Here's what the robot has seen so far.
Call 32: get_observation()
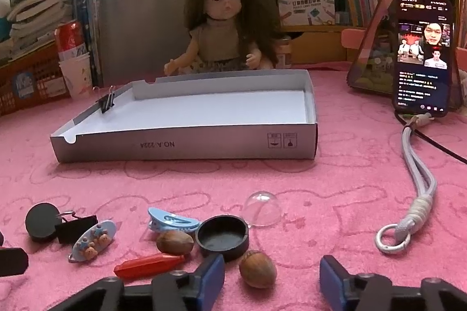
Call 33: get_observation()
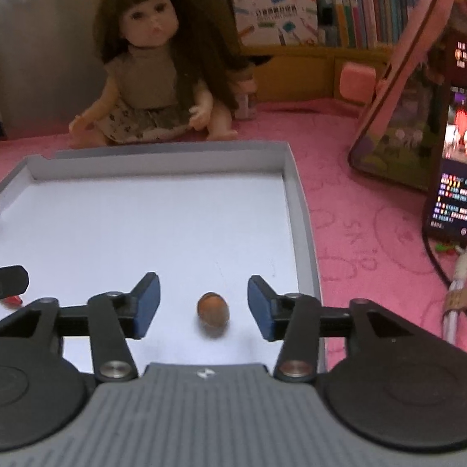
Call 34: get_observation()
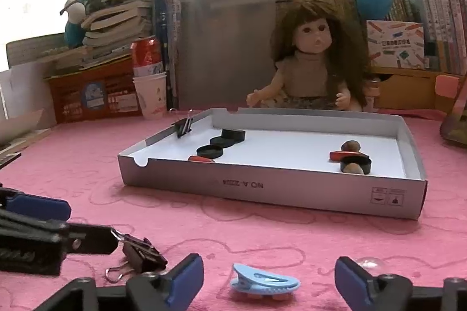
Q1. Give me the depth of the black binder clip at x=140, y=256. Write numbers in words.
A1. Seventeen centimetres

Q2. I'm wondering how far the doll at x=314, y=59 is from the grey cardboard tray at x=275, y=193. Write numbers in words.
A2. Thirty-four centimetres

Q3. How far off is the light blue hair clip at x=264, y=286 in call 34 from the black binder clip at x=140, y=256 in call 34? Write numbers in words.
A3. Eight centimetres

